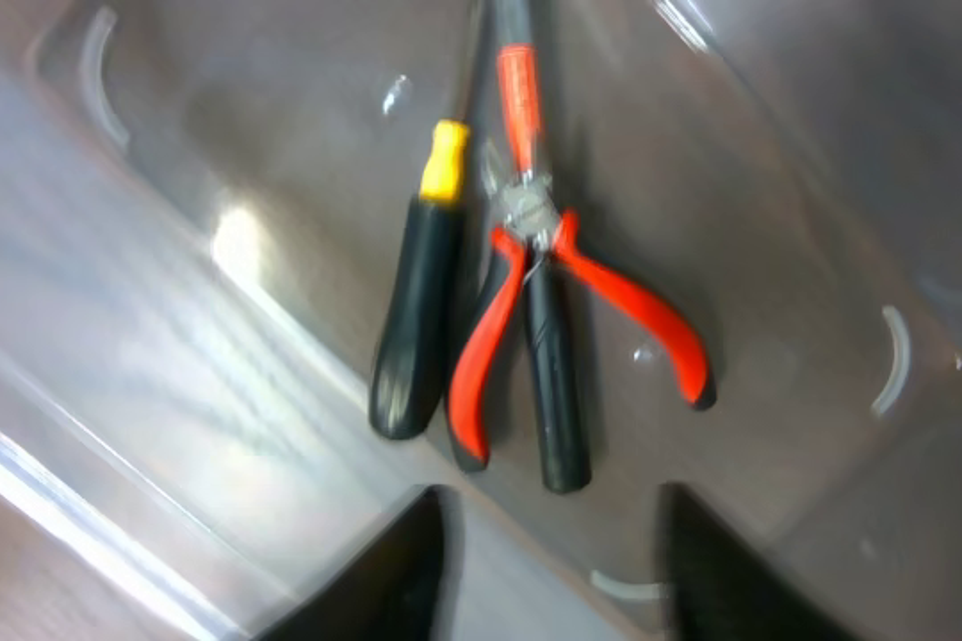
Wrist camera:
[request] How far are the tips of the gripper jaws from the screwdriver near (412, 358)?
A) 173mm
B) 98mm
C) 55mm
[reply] B
